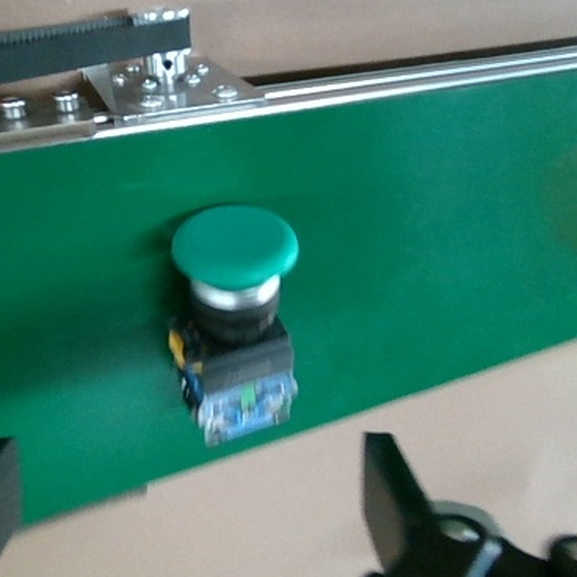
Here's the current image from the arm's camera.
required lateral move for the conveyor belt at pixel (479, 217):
right
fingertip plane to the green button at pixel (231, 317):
3.5 centimeters
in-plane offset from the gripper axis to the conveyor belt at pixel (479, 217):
right 11.0 centimeters, up 5.7 centimeters
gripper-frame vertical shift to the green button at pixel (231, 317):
up 2.8 centimeters
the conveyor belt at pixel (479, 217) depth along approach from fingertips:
8.7 centimeters
